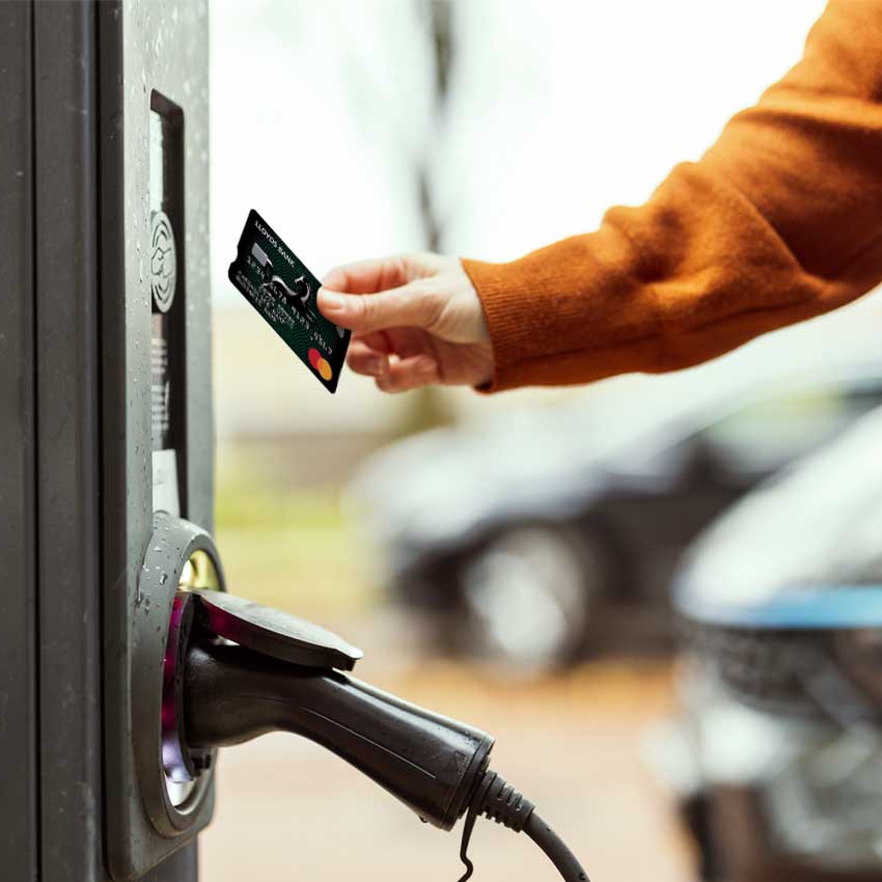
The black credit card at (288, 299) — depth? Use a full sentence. Relative to the camera, the black credit card at (288, 299) sits at a depth of 1.20 m.
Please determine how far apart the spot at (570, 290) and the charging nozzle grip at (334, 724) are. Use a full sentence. The charging nozzle grip at (334, 724) lies at a distance from the spot at (570, 290) of about 0.25 m.
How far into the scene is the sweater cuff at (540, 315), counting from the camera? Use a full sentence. From where the picture was taken, the sweater cuff at (540, 315) is about 1.23 m away.
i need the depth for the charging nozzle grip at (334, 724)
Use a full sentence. From where the picture was taken, the charging nozzle grip at (334, 724) is about 1.14 m away.
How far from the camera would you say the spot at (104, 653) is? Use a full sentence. The image puts the spot at (104, 653) at a depth of 1.10 m.
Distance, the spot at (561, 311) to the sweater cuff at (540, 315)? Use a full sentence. The Euclidean distance from the spot at (561, 311) to the sweater cuff at (540, 315) measures 0.01 m.
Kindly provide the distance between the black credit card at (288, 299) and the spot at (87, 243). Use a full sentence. The spot at (87, 243) lies at a distance from the black credit card at (288, 299) of about 0.15 m.
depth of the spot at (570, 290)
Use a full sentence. The spot at (570, 290) lies at roughly 1.23 m from the camera.
